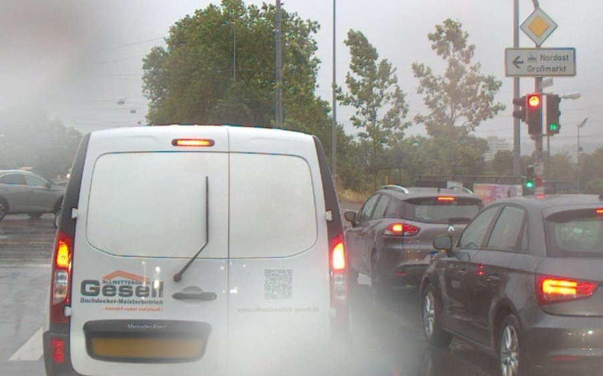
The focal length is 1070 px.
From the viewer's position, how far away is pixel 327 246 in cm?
581

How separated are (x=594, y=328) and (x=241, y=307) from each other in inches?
112

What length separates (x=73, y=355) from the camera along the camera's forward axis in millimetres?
5686

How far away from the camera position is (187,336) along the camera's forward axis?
18.5 feet

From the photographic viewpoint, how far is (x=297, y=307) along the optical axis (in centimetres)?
581

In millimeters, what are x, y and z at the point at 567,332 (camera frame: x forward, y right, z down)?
(7457, 1801, 937)

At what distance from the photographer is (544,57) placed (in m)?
23.5

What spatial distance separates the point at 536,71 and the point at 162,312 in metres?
19.0

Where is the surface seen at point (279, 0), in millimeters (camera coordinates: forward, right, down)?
(67171, -1370, -11219)

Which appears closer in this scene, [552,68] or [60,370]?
[60,370]

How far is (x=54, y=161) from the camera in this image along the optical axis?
5726 millimetres

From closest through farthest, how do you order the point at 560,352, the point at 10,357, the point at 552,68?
the point at 10,357, the point at 560,352, the point at 552,68

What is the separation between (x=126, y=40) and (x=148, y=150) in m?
0.58

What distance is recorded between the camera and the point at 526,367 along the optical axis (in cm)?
774

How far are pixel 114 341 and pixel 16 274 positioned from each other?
0.62 metres

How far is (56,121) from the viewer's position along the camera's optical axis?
577 cm

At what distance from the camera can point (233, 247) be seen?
5768mm

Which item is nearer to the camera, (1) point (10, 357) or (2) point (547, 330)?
(1) point (10, 357)

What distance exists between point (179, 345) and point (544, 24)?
1933cm

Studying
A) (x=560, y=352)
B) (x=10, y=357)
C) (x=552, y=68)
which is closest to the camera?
(x=10, y=357)

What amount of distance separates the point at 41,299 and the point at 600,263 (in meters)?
3.83

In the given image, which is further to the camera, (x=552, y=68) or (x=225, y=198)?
(x=552, y=68)

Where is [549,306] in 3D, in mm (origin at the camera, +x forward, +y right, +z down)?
(7524, 1699, 778)
